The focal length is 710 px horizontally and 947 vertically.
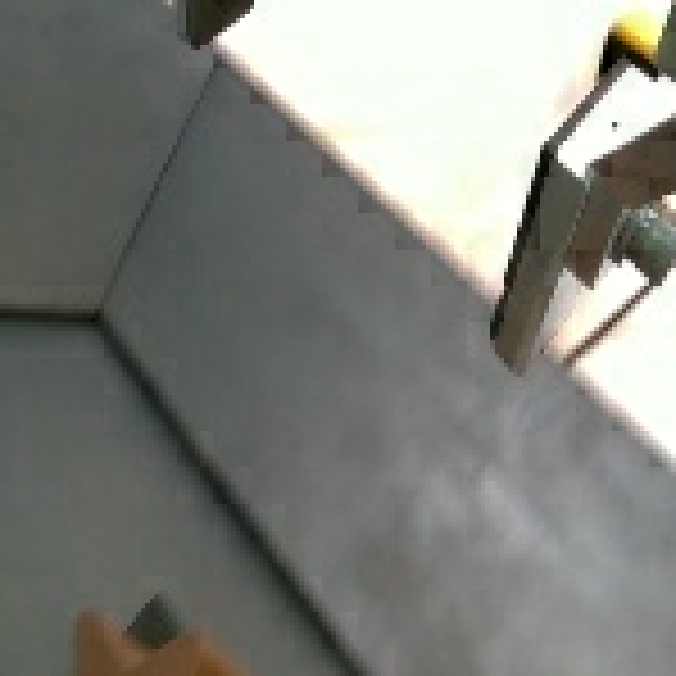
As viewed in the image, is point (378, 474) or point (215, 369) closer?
point (378, 474)

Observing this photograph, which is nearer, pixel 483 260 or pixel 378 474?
pixel 378 474

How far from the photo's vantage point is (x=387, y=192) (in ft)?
2.014

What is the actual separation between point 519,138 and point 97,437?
0.366m

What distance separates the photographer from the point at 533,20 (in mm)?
568

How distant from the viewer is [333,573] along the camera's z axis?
0.405m

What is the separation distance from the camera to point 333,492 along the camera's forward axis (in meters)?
0.428

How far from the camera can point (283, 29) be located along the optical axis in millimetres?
676

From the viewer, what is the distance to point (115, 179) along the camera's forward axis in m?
0.509

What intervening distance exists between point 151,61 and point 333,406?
26.1 cm

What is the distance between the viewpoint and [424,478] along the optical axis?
0.431 m

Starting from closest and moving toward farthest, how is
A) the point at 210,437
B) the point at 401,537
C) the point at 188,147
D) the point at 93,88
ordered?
1. the point at 401,537
2. the point at 210,437
3. the point at 93,88
4. the point at 188,147

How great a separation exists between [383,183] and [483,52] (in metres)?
0.116

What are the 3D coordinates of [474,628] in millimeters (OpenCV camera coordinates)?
(73, 117, 392)

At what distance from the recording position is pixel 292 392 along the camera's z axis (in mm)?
459

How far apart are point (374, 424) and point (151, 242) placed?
0.198 meters

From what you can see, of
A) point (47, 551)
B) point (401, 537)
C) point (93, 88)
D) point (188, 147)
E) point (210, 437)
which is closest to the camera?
point (47, 551)

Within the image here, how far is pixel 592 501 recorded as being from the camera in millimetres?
425

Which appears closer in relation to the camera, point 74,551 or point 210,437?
point 74,551

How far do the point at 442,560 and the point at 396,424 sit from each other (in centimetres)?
7.0

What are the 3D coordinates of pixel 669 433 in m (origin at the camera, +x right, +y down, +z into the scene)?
(0.240, 0.051, 0.526)

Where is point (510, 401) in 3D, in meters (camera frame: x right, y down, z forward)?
(0.109, 0.030, 0.456)

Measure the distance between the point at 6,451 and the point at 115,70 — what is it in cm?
25.0
